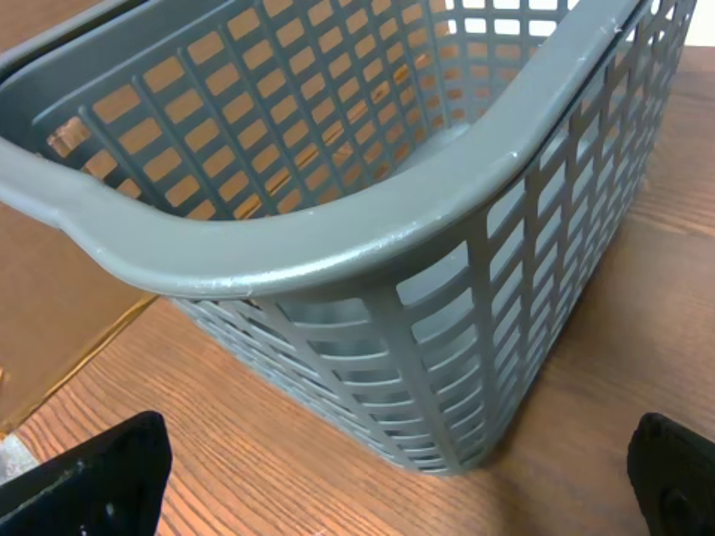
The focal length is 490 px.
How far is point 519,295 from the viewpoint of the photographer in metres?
0.20

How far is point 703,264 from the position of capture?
36.8cm

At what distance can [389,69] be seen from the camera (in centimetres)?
47.7

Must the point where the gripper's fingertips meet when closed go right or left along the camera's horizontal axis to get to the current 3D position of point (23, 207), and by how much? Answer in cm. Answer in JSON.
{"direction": "left", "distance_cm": 10.7}

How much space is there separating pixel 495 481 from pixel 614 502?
7.2 cm

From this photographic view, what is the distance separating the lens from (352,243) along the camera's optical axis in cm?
9.9

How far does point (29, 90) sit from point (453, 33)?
358 mm

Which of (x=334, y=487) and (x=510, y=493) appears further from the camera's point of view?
(x=334, y=487)

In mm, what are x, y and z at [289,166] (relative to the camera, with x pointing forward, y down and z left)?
(424, -88, 58)

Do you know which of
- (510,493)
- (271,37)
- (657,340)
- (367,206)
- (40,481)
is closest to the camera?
(40,481)

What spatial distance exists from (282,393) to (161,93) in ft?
0.80

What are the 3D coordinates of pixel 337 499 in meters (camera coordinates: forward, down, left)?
(0.334, 0.160, 0.013)

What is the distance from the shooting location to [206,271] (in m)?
0.11

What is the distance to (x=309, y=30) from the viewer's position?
405mm

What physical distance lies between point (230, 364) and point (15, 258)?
0.21 m

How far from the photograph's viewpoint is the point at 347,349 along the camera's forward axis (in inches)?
6.74

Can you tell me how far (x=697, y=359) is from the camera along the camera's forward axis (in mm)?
319

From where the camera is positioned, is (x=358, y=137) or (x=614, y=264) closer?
(x=614, y=264)

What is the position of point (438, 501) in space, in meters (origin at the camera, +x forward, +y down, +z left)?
(0.312, 0.153, -0.053)

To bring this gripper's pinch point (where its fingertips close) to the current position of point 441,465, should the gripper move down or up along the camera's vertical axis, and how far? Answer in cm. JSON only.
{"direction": "down", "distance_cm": 8.1}

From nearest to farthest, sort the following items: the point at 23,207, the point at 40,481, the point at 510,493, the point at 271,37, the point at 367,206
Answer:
the point at 40,481
the point at 367,206
the point at 23,207
the point at 510,493
the point at 271,37

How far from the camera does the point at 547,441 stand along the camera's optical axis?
1.034 feet

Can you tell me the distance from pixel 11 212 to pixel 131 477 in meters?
0.43

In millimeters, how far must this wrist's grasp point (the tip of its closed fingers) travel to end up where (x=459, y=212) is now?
48

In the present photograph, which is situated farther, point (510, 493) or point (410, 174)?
point (510, 493)

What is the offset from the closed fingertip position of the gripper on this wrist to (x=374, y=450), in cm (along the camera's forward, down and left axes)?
(22.2, 8.6, -0.5)

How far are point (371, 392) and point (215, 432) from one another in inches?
10.46
